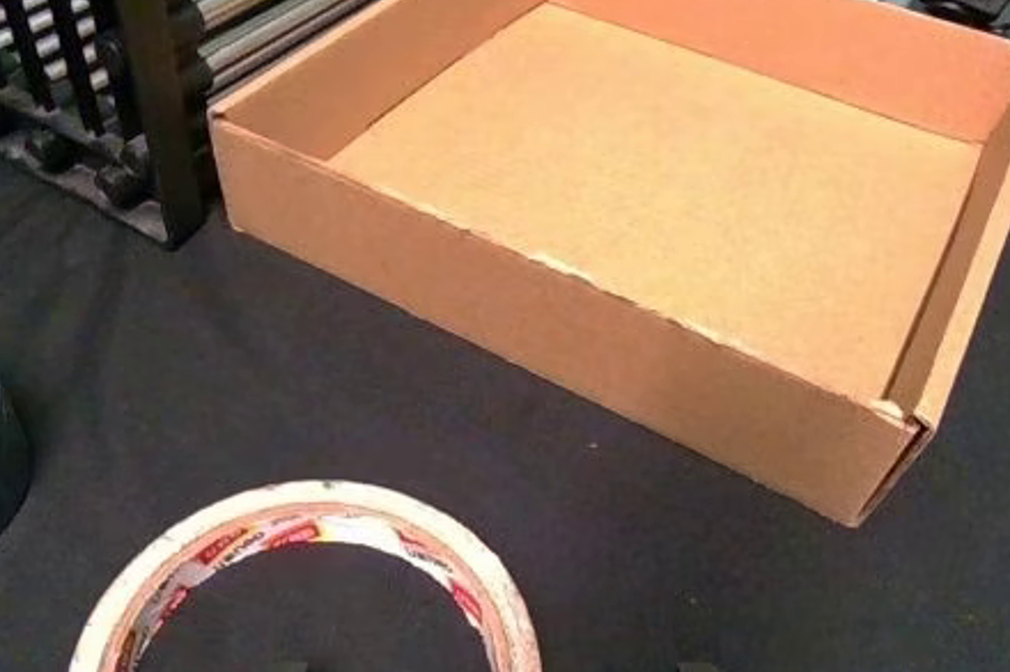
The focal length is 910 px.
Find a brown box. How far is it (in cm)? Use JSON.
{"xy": [673, 177], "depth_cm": 30.8}
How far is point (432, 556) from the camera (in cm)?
20.6
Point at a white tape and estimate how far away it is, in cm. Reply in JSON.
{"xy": [306, 668], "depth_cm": 17.7}
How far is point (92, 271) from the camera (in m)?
0.27
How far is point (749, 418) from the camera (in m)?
0.21
